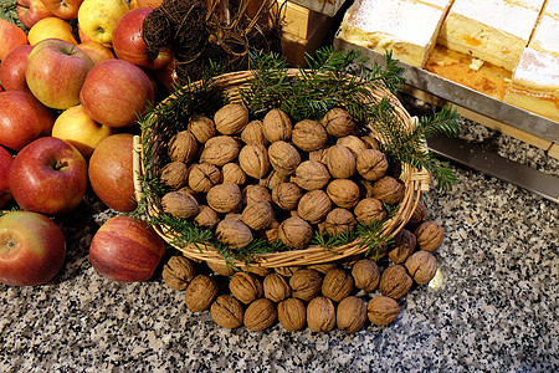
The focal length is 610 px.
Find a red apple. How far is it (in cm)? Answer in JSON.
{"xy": [49, 177], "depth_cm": 61.2}
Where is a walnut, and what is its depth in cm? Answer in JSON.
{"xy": [220, 151], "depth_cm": 59.6}
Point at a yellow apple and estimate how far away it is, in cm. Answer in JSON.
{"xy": [80, 129], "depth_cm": 65.8}
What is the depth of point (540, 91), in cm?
66.9
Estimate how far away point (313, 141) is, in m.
0.592
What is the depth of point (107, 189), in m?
0.632
